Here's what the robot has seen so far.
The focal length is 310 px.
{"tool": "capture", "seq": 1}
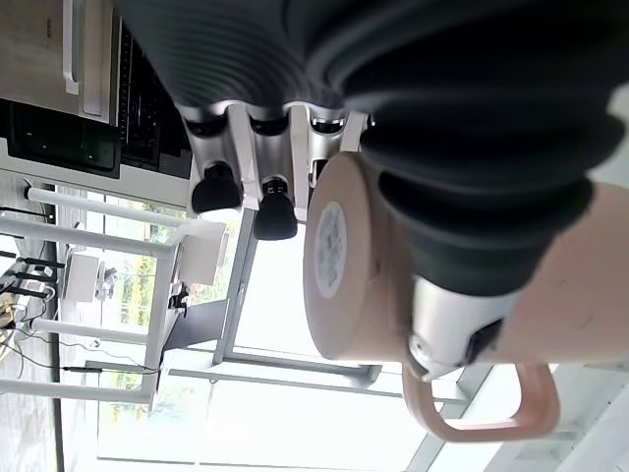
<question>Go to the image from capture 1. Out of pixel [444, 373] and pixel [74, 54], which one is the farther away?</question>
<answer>pixel [74, 54]</answer>
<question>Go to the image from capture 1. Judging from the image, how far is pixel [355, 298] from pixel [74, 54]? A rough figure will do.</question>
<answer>0.81 m</answer>
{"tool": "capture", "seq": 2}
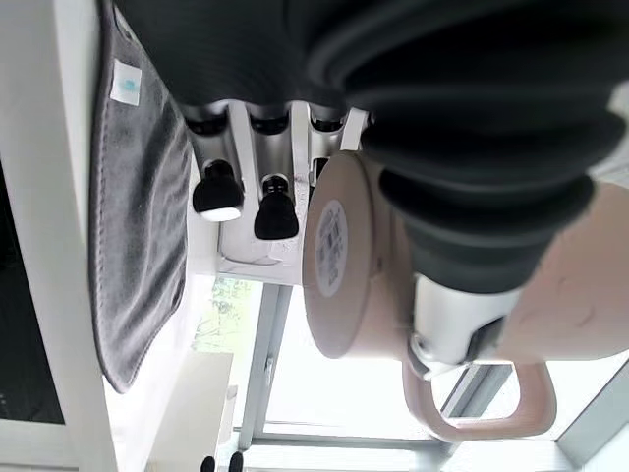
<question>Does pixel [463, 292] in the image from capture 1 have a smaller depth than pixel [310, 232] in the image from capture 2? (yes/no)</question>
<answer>yes</answer>
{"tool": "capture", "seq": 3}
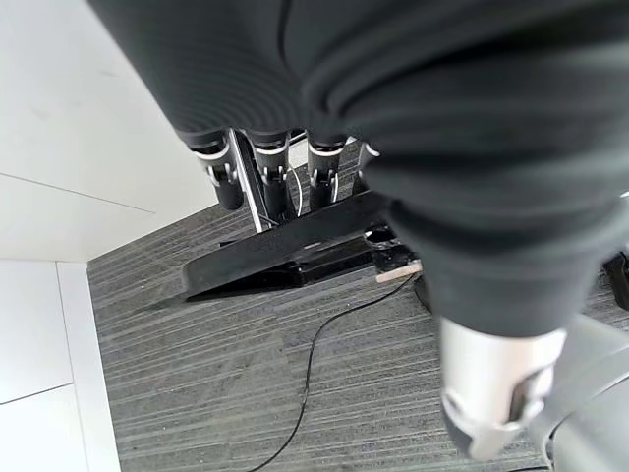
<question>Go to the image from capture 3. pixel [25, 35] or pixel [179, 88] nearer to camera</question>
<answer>pixel [179, 88]</answer>
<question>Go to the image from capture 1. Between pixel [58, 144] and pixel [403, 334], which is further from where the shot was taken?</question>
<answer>pixel [58, 144]</answer>
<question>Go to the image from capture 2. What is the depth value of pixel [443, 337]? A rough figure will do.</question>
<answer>0.08 m</answer>
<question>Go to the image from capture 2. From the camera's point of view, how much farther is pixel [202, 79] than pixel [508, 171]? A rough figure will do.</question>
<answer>0.03 m</answer>
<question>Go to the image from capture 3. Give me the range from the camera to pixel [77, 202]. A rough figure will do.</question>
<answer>0.68 m</answer>
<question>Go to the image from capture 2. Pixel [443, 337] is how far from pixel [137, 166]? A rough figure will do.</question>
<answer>0.24 m</answer>
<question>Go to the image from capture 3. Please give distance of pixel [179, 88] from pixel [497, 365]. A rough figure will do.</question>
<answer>0.10 m</answer>
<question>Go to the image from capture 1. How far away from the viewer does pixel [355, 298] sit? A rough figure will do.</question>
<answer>0.09 m</answer>
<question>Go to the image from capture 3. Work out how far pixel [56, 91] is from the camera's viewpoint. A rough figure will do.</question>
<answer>0.40 m</answer>
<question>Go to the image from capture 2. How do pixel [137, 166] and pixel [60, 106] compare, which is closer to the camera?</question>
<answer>pixel [60, 106]</answer>
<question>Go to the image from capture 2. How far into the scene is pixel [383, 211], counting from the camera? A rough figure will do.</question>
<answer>0.08 m</answer>
